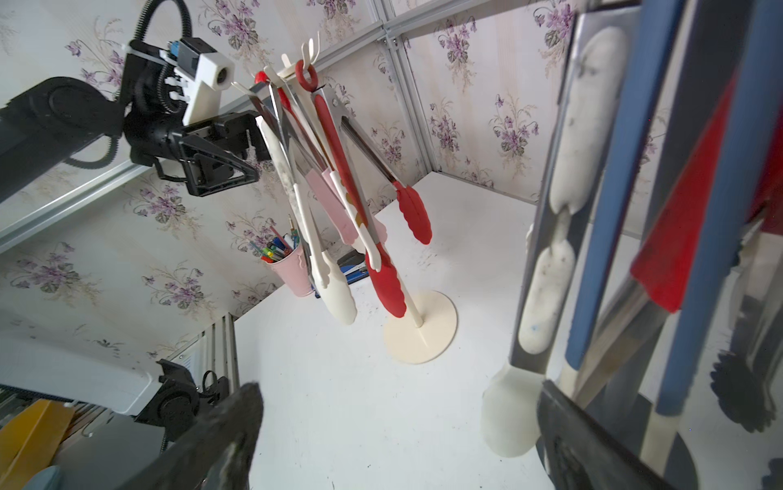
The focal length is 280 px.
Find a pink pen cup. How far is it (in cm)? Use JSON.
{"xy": [292, 268], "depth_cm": 63.3}
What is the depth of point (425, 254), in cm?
62.8
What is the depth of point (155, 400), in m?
0.41
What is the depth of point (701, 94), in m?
0.08
